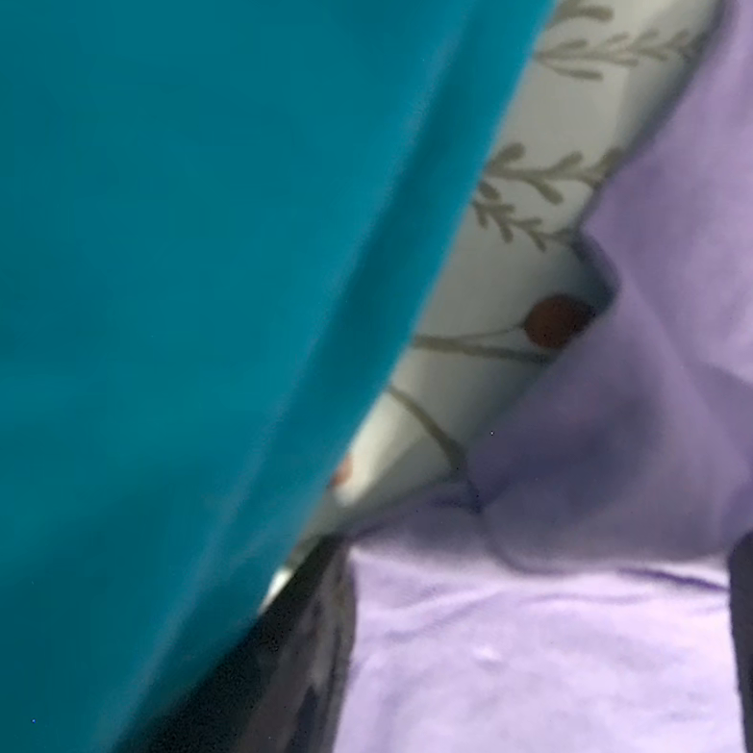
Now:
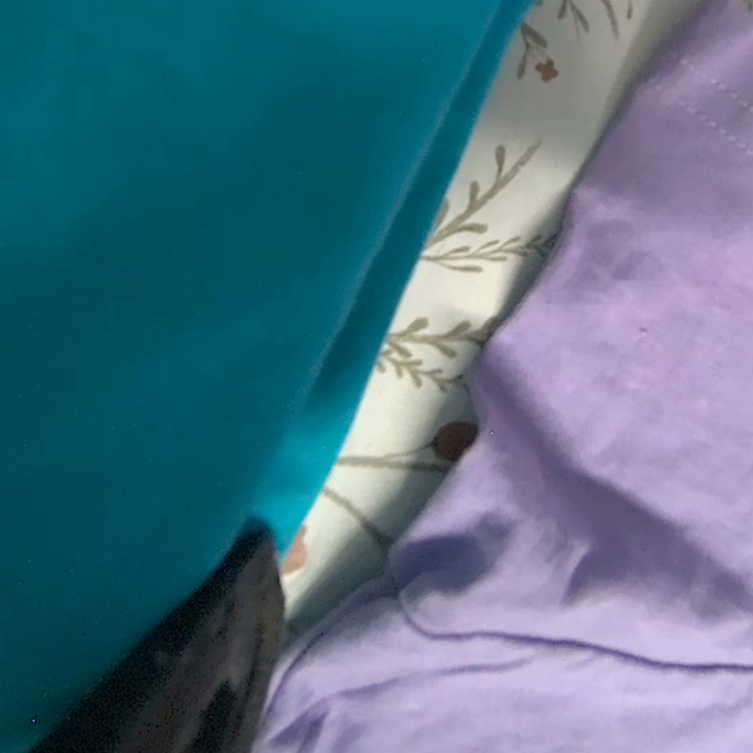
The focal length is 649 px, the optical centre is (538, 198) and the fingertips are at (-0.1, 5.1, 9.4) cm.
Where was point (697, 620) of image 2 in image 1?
out of view
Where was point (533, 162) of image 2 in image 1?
out of view
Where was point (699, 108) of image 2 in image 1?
out of view
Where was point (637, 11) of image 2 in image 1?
out of view
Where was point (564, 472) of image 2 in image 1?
[698, 368]
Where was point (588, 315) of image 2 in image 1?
[751, 146]
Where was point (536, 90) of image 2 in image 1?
out of view
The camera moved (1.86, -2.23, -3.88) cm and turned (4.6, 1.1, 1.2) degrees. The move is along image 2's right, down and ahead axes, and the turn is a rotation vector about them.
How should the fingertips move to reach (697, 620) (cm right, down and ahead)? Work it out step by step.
Match in image 1: out of view, so can't triangulate
Depth ≈ 15.1 cm
Right of the camera ≈ 3.7 cm
Down from the camera ≈ 9.2 cm
From the fingertips = (right, down, depth) - fingertips = (3.7, 9.2, 15.1) - (-0.1, 5.1, 9.4) = (3.8, 4.1, 5.7) cm
Is that point where the fingertips would close? no
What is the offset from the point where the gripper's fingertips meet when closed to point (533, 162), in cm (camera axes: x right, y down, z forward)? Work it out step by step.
Match in image 1: out of view, so can't triangulate
Depth ≈ 13.0 cm
Right of the camera = (x - centre x) × depth / focal length = (533 - 538) × 13.0 / 649 = -0.1 cm
Down from the camera = (y - centre y) × depth / focal length = (162 - 198) × 13.0 / 649 = -0.7 cm
From the fingertips = (right, down, depth) - fingertips = (-0.1, -0.7, 13.0) - (-0.1, 5.1, 9.4) = (0.0, -5.8, 3.6) cm
Is that point where the fingertips would close? no
